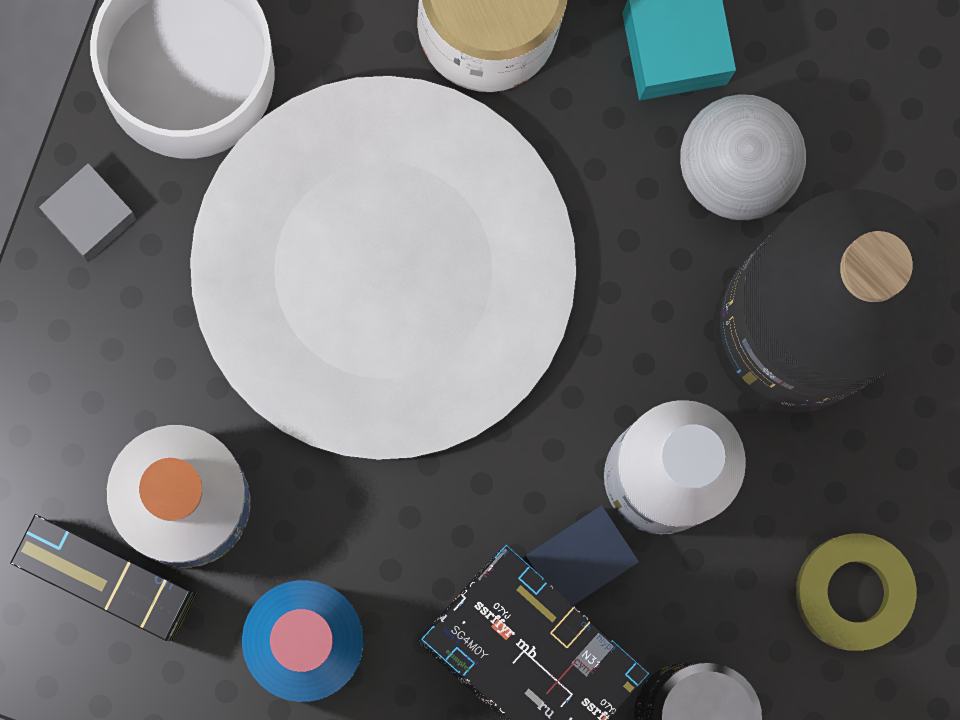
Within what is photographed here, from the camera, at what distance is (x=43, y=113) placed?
108.70 inches

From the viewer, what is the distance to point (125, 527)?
5.893ft

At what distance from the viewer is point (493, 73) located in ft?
6.13

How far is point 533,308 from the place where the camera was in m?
1.91

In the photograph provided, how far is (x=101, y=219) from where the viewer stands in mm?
1886

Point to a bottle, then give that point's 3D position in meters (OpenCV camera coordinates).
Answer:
(178, 496), at (-0.145, 0.065, 1.758)

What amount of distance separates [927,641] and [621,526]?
0.560ft

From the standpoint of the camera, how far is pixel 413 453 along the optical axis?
189.6cm

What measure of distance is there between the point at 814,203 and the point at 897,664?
0.33 metres

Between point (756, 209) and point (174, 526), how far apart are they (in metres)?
0.35

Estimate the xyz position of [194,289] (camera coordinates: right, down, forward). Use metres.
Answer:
(-0.148, -0.037, 1.900)

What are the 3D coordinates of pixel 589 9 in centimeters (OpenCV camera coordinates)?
(5.8, -18.5, 193.8)

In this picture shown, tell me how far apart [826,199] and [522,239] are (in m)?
0.26

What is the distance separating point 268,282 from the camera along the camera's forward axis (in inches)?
75.40

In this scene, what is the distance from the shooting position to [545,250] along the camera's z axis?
6.271 ft
